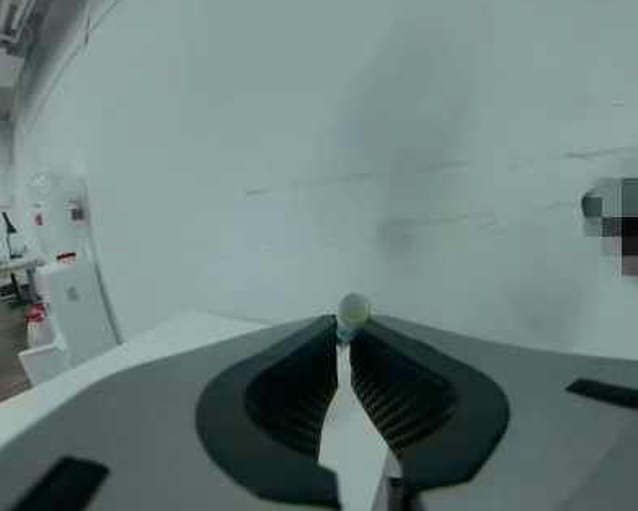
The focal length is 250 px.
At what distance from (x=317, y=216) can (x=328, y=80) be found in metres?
0.301

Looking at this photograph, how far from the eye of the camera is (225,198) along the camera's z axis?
24.57 inches

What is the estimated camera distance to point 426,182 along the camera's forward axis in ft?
1.421

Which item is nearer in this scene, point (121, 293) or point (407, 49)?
point (407, 49)

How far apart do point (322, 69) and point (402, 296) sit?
0.527 m

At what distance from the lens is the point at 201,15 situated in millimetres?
486

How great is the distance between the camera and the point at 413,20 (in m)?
0.329

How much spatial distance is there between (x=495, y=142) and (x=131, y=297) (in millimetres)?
1384

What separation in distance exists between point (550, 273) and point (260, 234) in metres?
0.663

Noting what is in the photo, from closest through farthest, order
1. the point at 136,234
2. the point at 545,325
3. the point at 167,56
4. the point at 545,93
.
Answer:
the point at 545,93, the point at 545,325, the point at 167,56, the point at 136,234

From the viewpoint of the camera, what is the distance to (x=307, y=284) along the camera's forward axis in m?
0.604

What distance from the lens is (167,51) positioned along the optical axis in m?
0.566

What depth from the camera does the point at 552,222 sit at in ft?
1.189

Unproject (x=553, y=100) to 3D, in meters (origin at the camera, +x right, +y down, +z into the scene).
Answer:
(0.450, -0.270, 0.285)

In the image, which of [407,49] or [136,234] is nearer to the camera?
[407,49]

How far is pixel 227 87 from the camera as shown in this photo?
0.526m

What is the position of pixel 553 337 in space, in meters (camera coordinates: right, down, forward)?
(0.509, 0.213, 0.419)

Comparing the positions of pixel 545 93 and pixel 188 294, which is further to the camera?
pixel 188 294

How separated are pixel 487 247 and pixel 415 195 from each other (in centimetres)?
17.9

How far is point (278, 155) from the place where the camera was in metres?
0.533

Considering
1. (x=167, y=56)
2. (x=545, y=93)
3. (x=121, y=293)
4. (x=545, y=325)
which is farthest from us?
(x=121, y=293)

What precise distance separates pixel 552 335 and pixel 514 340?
90 mm

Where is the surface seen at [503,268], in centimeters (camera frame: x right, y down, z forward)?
(36.6, 4.2, 42.6)
